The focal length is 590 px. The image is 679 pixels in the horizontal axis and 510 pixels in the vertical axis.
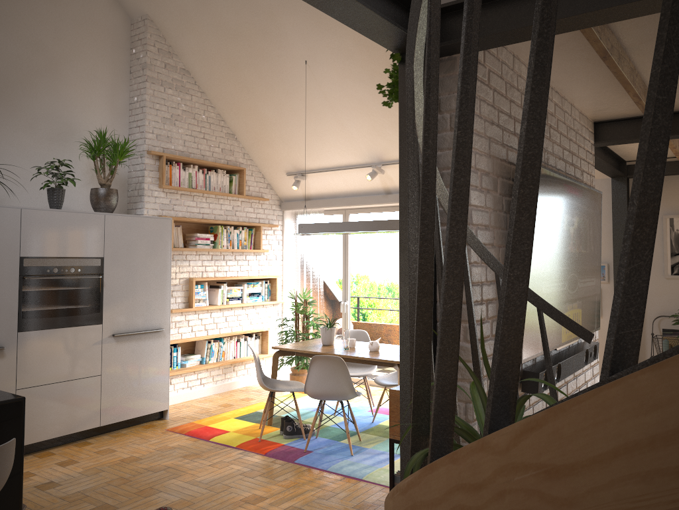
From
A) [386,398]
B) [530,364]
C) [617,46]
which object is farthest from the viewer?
[386,398]

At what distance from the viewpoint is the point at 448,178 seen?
2.21 meters

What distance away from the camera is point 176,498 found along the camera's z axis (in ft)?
12.8

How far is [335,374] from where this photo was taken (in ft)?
15.5

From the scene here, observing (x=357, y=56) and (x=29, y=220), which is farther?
(x=357, y=56)

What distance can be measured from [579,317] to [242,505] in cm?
239

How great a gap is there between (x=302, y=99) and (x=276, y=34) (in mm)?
806

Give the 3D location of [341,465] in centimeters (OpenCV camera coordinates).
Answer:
(1, 179, 446)

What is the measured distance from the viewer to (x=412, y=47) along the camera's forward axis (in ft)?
4.48

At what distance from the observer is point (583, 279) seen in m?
3.21

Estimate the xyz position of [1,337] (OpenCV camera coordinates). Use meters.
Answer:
(-2.62, 0.83, 4.56)

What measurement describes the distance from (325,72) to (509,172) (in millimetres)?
3871

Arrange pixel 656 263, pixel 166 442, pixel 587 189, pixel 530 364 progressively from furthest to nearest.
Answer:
pixel 656 263, pixel 166 442, pixel 587 189, pixel 530 364

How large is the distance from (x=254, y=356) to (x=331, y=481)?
4.40ft

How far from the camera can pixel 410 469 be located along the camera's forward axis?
48.2 inches

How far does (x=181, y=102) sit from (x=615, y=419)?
6.61 m

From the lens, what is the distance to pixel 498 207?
2394mm

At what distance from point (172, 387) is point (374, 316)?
2.56 meters

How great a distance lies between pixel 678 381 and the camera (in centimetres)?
60

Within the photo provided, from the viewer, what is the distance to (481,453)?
83cm

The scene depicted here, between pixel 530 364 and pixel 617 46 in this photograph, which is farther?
pixel 530 364

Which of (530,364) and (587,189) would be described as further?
(587,189)

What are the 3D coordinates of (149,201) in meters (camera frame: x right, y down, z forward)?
(-2.04, -0.30, 6.30)
